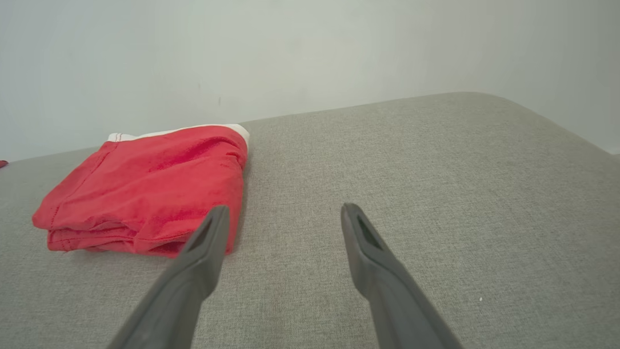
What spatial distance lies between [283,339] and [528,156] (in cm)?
28.6

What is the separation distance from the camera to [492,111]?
0.39 meters

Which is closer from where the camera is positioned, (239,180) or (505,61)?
(239,180)

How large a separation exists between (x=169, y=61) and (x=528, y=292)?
0.64 metres

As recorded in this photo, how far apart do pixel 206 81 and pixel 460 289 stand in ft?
1.89

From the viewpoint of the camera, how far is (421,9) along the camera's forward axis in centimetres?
54.5

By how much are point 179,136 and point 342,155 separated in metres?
0.17

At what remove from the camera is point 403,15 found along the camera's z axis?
21.54 inches

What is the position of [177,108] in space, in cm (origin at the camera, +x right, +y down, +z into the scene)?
(-28.7, -14.2, 60.1)

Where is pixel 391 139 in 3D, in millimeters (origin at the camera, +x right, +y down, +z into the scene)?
(93, -40, 331)

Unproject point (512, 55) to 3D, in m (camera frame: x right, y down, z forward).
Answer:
(0.403, -0.236, 0.590)

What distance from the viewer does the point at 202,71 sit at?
57.0cm

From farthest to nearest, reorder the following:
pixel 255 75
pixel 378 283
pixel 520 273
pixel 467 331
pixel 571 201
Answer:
pixel 255 75 > pixel 571 201 > pixel 520 273 > pixel 467 331 > pixel 378 283

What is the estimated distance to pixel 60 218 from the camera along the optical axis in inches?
7.58

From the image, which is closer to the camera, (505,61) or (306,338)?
(306,338)

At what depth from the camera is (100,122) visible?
0.60m

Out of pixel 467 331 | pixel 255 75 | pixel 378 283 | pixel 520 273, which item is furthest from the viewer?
pixel 255 75

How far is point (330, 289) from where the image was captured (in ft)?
0.58

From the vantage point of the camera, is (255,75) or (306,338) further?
(255,75)

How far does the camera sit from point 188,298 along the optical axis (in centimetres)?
6.8

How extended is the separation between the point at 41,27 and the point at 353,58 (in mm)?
605

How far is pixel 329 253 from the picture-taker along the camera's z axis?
0.660ft

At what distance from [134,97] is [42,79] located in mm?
192
